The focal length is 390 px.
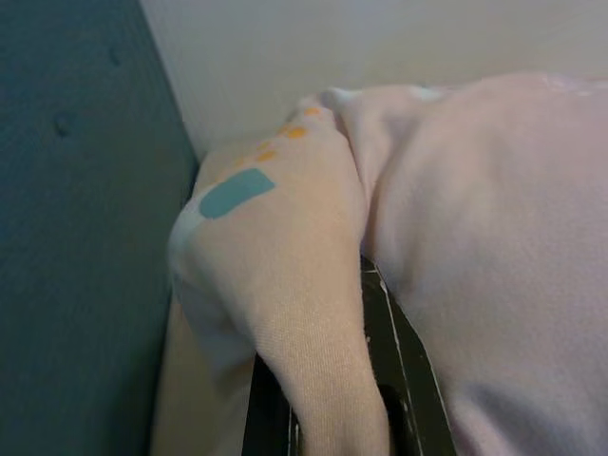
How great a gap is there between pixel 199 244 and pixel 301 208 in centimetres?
2.3

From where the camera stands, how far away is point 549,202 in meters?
0.082

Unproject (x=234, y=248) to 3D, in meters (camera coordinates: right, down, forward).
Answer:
(-0.014, 0.004, 0.074)

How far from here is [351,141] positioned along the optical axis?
0.114 m

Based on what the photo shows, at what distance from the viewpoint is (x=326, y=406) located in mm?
58

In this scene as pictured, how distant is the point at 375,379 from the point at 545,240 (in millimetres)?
45

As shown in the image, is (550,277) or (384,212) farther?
(384,212)

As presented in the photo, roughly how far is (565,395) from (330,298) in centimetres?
4.2

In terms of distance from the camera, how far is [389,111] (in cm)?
12.0

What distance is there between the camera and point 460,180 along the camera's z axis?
0.308ft

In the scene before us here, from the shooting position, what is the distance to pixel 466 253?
0.268ft

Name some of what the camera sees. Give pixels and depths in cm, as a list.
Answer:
- pillowcase [313,361]: 6.0 cm

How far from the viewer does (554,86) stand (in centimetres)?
11.7

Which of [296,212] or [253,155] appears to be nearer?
[296,212]

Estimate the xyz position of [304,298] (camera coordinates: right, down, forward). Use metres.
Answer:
(0.000, 0.012, 0.064)

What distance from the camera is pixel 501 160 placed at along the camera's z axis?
0.096 metres
